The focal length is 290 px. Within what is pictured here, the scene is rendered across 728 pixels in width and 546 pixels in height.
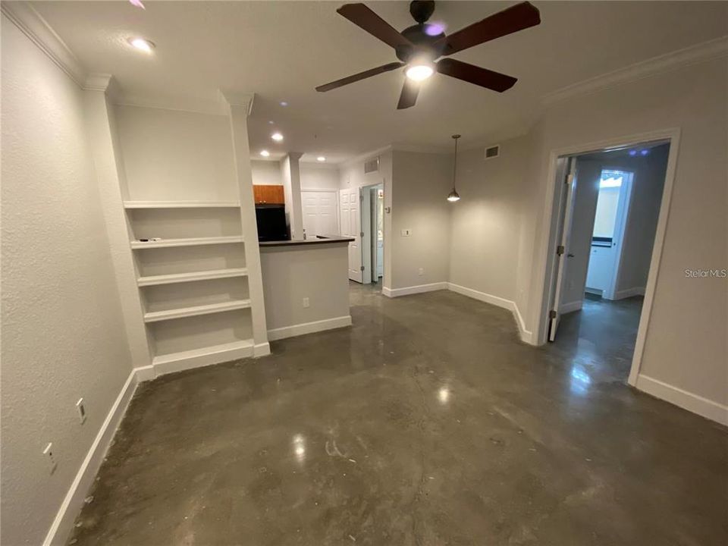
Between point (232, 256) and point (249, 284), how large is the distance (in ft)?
1.17

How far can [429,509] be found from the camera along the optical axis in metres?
1.51

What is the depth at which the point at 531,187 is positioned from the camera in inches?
141

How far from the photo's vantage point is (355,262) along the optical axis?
21.0ft

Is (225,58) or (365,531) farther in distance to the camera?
(225,58)

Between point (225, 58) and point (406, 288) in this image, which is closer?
point (225, 58)

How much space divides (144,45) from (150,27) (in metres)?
0.24

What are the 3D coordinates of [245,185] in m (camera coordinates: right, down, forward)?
(-1.15, -0.85, 2.83)

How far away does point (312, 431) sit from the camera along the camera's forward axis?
6.77 ft

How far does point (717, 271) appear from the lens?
2.04 meters

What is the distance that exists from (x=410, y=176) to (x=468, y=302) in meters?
2.33

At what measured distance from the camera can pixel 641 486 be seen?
1.63m

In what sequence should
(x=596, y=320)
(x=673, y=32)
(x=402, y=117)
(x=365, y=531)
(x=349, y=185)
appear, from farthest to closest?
(x=349, y=185), (x=596, y=320), (x=402, y=117), (x=673, y=32), (x=365, y=531)

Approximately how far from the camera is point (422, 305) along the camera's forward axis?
4746mm

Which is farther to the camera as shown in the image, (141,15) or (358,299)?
(358,299)

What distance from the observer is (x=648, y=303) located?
2375mm

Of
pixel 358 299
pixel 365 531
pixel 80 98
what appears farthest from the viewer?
pixel 358 299

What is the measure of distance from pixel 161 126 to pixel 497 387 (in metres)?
3.86

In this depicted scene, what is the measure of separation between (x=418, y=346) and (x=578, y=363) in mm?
1576

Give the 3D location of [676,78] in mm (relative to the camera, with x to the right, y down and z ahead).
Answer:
(2223, -1386, 2082)

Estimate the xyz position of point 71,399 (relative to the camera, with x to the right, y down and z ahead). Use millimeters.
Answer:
(-1644, 710, 1644)

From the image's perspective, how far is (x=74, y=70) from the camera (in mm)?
2016

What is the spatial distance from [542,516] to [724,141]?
2606mm
